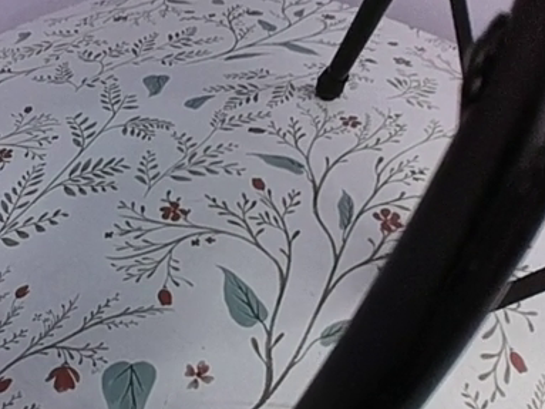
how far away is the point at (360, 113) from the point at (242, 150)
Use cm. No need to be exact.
9 cm
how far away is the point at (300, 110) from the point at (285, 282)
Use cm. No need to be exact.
14 cm
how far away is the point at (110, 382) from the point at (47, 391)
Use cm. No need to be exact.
2 cm
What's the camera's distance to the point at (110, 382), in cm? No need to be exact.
16 cm
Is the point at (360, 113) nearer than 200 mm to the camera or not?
no
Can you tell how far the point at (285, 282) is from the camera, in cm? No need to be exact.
20 cm
